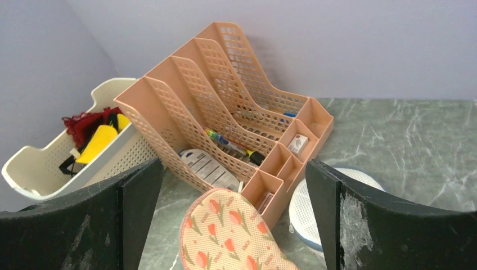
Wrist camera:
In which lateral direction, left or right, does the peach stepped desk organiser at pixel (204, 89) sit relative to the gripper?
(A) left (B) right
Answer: A
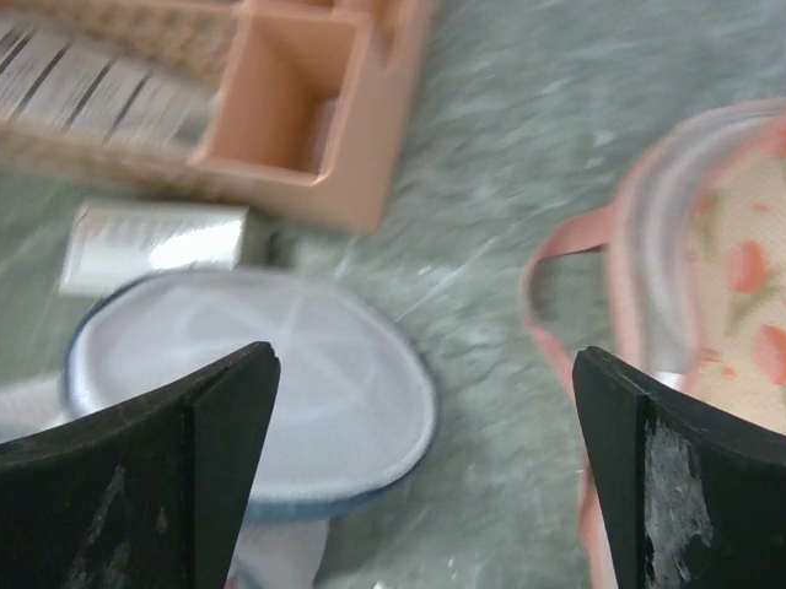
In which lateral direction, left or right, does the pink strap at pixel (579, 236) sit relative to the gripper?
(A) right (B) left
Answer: A
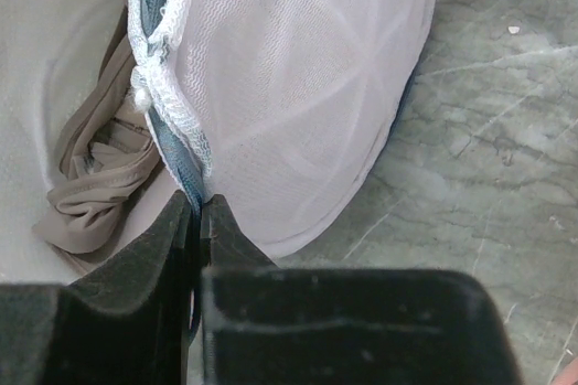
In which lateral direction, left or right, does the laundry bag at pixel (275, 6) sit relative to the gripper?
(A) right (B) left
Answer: A
